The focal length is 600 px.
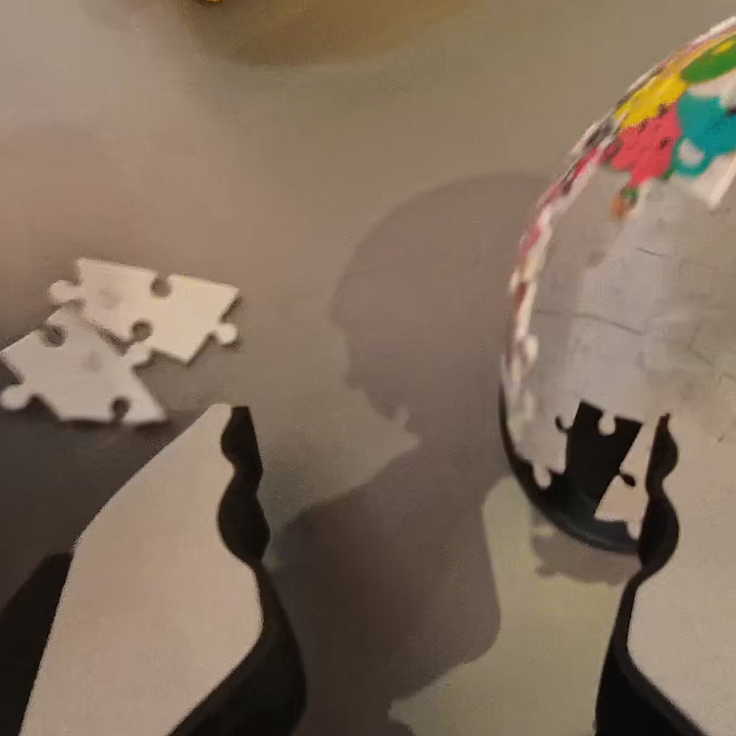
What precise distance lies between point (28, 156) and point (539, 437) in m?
0.160

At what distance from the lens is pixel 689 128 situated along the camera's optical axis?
0.281 ft

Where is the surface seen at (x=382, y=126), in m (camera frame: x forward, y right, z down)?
(0.202, 0.008, -0.073)

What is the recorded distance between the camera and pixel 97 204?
188 millimetres

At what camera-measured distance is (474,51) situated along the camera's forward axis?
21.1 centimetres

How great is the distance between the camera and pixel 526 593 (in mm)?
168

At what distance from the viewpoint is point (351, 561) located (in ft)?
0.549

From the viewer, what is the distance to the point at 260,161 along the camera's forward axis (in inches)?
7.71

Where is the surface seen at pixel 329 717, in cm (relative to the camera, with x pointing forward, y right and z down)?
(15.6, -1.0, 9.8)

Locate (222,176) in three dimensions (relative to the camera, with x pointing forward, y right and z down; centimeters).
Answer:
(19.4, -3.9, -5.3)

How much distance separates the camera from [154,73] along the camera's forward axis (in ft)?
0.655

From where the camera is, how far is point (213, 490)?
3.90 inches

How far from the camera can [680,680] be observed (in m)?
0.059
